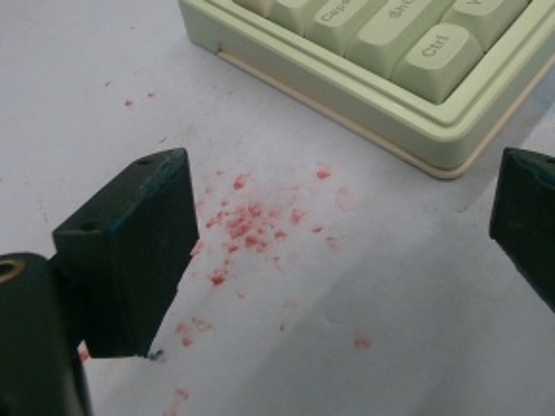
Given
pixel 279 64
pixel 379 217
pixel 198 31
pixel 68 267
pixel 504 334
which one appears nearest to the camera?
pixel 68 267

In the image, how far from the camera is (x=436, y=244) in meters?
0.119

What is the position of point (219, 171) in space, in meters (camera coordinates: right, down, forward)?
(-0.021, -0.014, 0.163)

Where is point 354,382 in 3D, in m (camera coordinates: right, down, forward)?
(0.021, 0.047, 0.111)

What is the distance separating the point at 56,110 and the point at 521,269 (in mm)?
221

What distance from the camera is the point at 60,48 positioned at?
248 mm

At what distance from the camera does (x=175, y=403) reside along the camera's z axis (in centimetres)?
12.8

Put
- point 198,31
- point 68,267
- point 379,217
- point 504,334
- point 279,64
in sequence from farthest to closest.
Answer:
1. point 198,31
2. point 279,64
3. point 379,217
4. point 504,334
5. point 68,267

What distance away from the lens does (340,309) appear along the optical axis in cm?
12.1

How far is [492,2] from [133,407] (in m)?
0.162

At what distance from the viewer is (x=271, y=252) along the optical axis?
139 millimetres

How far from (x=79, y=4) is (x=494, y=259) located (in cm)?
27.5

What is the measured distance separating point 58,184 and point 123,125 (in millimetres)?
38

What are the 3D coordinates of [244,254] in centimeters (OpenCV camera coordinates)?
(-1.0, 1.5, 14.2)

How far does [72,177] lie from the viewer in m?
0.193

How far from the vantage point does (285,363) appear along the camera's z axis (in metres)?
0.121

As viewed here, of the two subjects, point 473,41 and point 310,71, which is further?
point 310,71

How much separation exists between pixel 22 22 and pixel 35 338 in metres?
0.289

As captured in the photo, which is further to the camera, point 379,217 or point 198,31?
point 198,31

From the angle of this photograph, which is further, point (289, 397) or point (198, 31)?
point (198, 31)

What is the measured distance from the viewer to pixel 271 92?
172 mm

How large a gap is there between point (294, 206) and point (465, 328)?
6.6cm

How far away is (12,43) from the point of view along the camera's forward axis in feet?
0.893
